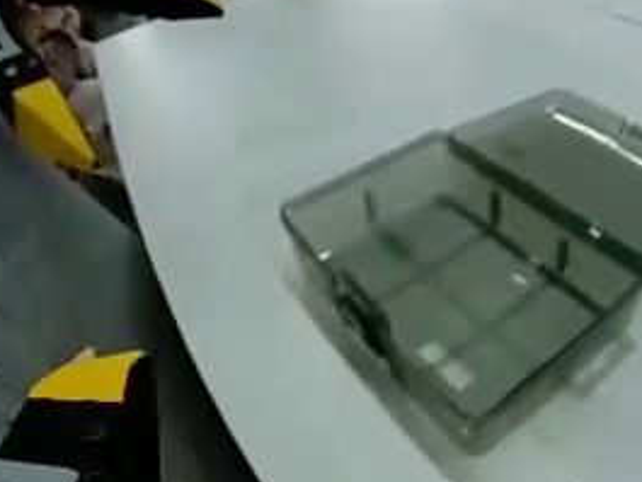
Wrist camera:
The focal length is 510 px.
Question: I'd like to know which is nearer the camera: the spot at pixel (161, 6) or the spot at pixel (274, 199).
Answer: the spot at pixel (161, 6)

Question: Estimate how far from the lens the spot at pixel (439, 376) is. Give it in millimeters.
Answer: approx. 237 millimetres

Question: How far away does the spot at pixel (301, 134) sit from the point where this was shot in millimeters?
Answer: approx. 419 millimetres

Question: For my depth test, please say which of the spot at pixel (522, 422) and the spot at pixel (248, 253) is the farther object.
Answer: the spot at pixel (248, 253)

